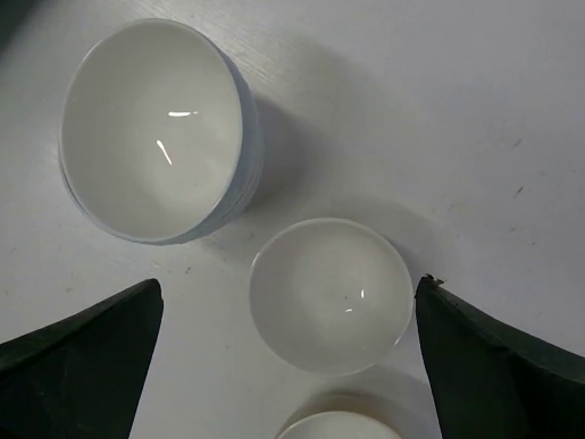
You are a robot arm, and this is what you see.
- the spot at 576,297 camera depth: 35 centimeters
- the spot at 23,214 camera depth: 38 centimeters
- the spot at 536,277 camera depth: 35 centimeters
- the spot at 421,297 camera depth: 14 centimeters
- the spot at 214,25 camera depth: 34 centimeters
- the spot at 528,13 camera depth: 32 centimeters
